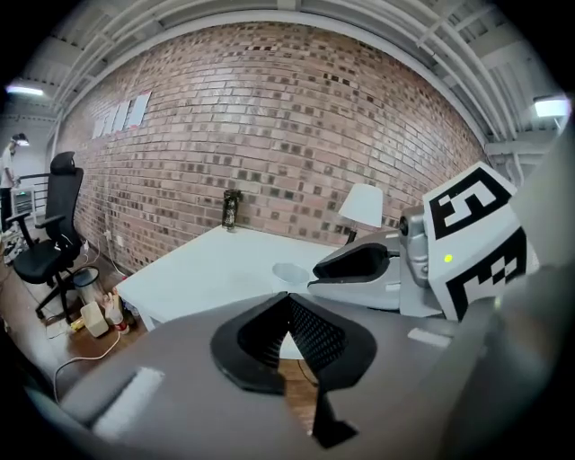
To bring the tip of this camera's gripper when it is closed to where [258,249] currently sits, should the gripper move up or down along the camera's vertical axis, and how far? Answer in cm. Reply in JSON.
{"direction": "down", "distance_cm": 3.2}

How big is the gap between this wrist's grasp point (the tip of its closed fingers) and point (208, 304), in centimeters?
22.8

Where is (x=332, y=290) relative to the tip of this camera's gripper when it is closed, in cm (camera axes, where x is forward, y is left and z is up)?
(0.8, -3.5, -0.6)

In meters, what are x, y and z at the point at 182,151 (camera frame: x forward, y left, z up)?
(0.638, 0.633, 0.468)

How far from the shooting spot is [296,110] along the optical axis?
60.5 centimetres

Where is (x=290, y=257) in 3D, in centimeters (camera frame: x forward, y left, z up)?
(53.7, -1.4, -11.8)

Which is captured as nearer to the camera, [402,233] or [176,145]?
[402,233]

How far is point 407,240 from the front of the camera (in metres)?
0.088

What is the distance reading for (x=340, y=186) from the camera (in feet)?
2.326

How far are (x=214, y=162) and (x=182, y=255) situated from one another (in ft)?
1.843

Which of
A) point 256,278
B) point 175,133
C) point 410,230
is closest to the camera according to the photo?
point 410,230

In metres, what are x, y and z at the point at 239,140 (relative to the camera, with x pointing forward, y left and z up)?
(0.641, 0.259, 0.478)

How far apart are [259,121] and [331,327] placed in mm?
862

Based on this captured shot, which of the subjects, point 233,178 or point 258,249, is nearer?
point 258,249

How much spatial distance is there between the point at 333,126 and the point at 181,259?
0.920 meters

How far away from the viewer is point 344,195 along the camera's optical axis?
0.721 m

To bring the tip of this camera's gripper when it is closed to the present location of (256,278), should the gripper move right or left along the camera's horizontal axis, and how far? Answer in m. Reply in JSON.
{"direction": "left", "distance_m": 0.093}

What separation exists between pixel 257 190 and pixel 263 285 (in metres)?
0.521

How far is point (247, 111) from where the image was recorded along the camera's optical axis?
0.601 meters

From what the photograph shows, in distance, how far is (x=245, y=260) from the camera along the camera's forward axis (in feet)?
1.432

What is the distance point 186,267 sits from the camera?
1.014 ft

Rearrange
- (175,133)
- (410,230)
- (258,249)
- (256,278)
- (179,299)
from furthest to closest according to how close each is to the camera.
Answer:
1. (175,133)
2. (258,249)
3. (256,278)
4. (179,299)
5. (410,230)

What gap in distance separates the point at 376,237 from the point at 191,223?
3.030ft

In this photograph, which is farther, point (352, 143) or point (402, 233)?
point (352, 143)

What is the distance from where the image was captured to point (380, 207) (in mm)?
555

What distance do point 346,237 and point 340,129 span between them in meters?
0.630

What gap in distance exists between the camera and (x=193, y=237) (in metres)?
0.766
